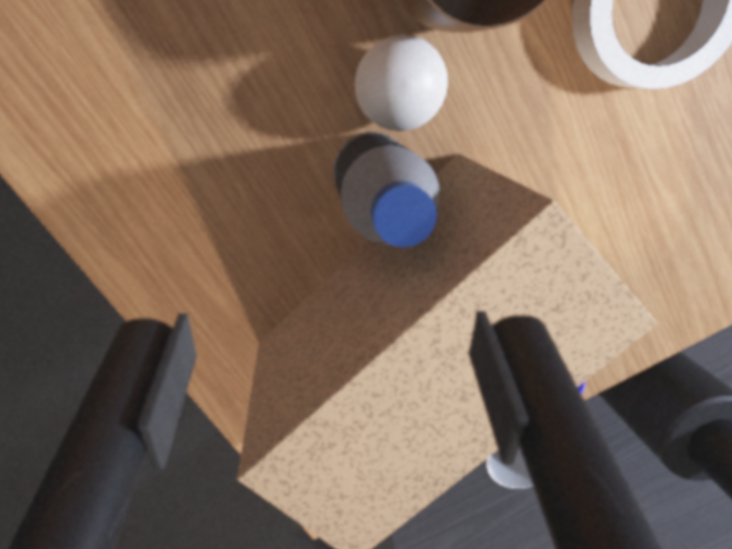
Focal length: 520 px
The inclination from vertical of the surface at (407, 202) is 90°.
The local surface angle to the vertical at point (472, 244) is 0°.
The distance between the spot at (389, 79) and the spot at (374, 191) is 81 mm.
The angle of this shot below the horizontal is 68°.
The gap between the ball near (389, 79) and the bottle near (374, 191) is 5 mm.
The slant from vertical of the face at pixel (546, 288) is 90°.
